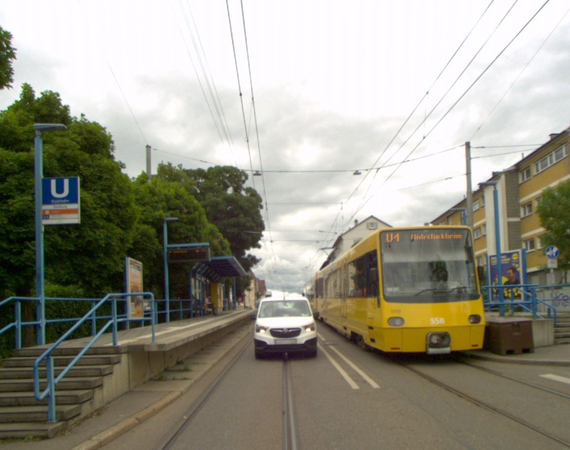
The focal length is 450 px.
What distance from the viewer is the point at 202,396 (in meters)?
7.91

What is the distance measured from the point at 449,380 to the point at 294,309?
6.71 m

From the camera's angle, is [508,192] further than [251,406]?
Yes

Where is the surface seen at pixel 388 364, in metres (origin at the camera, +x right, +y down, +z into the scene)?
(2.65, 3.58, 11.05)

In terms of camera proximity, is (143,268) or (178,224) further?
(178,224)

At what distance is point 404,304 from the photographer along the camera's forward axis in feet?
34.1

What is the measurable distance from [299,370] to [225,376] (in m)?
1.81

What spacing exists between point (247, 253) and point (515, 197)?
25653 millimetres

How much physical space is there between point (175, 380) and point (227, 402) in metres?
2.31

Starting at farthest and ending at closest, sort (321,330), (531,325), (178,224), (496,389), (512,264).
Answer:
(321,330) > (178,224) > (512,264) > (531,325) > (496,389)

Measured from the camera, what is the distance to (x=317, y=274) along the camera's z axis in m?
29.8

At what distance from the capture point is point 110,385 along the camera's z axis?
266 inches

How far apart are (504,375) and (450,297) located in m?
2.20

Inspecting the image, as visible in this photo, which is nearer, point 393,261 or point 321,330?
point 393,261

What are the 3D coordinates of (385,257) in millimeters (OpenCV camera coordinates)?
(2479, 835, 11144)

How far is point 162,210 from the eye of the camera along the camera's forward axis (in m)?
18.9

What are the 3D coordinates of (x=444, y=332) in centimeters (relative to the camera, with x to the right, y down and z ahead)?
(369, 249, 1010)

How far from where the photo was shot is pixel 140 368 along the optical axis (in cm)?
813

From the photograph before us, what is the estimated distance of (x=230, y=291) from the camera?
1543 inches

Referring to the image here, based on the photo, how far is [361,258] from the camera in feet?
41.7

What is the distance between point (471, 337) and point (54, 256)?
10101 mm

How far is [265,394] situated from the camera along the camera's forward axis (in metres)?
7.87

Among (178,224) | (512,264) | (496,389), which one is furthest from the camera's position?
(178,224)
